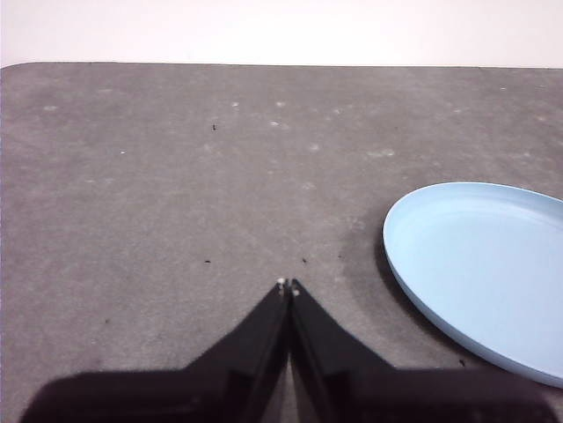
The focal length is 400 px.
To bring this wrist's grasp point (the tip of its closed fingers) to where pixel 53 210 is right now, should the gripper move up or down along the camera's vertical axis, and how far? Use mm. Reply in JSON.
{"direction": "up", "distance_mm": 29}

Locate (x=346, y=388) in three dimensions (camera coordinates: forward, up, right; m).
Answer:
(0.056, -0.024, 0.008)

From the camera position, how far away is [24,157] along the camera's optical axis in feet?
1.33

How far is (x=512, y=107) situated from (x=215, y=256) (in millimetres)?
539

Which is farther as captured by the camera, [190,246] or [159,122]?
[159,122]

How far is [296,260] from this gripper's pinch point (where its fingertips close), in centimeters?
17.2

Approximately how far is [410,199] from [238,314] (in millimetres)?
173

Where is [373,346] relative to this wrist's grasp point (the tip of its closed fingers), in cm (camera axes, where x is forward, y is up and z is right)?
(11.2, -5.5, 5.2)

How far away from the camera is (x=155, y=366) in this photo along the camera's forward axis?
0.740 ft

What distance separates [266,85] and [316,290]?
43.8 centimetres

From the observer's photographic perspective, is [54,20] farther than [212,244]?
Yes

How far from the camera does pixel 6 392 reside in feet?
0.68

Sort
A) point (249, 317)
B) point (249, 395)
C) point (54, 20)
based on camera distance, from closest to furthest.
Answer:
point (249, 395) → point (249, 317) → point (54, 20)

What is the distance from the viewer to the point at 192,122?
498 mm

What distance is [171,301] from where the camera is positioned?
26.4 centimetres

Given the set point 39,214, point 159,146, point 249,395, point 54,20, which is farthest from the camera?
point 54,20

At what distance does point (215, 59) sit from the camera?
2.333 ft

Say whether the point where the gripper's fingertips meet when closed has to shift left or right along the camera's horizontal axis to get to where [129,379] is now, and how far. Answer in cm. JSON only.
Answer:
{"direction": "left", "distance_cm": 2.2}

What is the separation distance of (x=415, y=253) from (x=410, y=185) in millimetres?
114

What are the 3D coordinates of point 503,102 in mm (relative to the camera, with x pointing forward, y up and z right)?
(629, 171, 337)

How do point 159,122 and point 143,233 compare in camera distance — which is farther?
point 159,122

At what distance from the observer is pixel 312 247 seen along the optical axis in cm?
31.8

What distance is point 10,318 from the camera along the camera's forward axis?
246 millimetres

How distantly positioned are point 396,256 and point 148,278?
0.594 feet

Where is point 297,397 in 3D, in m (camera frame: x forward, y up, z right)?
(0.108, -0.050, 0.003)

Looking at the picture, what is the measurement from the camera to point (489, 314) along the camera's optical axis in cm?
26.6

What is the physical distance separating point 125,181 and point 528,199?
0.37 metres
